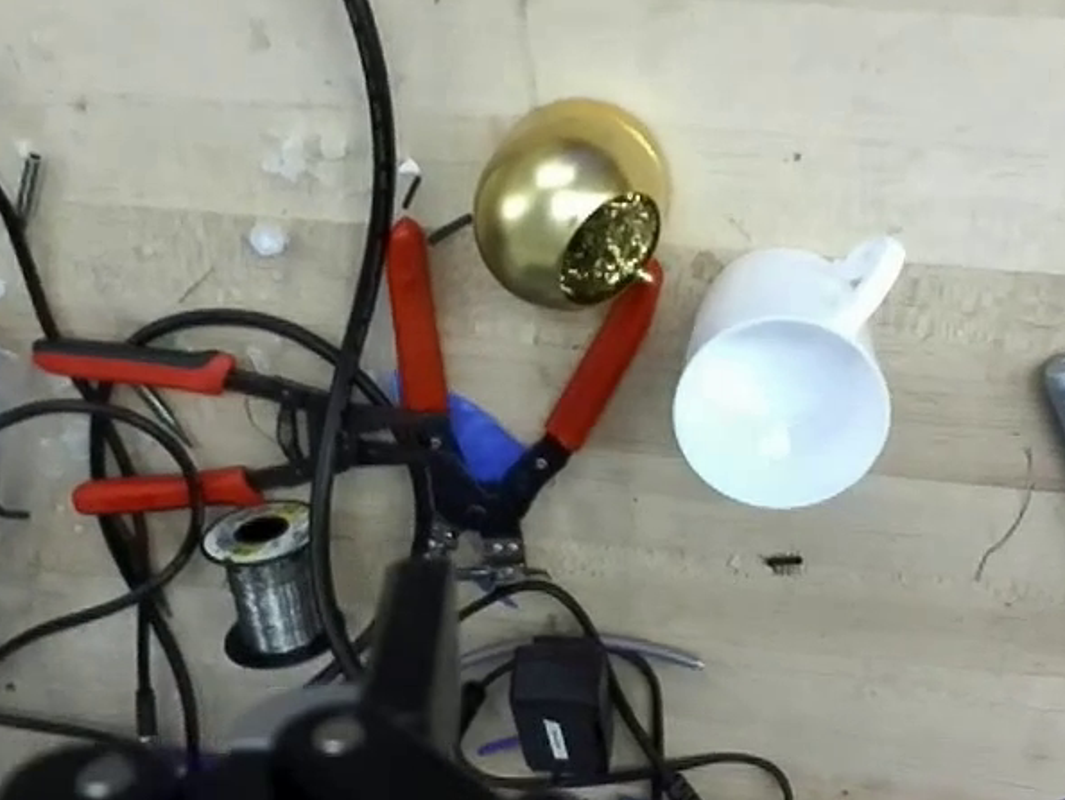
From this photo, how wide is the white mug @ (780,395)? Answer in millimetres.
65 mm.
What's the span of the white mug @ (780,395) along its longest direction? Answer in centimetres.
9.8 cm.
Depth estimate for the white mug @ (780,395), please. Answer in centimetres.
44.6 cm.
